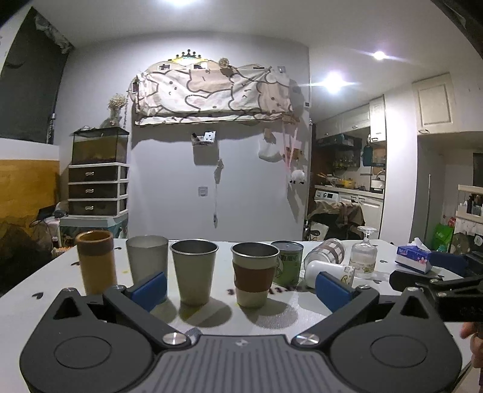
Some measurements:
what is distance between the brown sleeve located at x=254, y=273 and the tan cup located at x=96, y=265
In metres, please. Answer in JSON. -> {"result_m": 0.263}
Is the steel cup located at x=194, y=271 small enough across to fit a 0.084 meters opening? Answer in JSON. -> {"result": true}
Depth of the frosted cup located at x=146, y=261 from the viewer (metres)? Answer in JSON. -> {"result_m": 0.332}
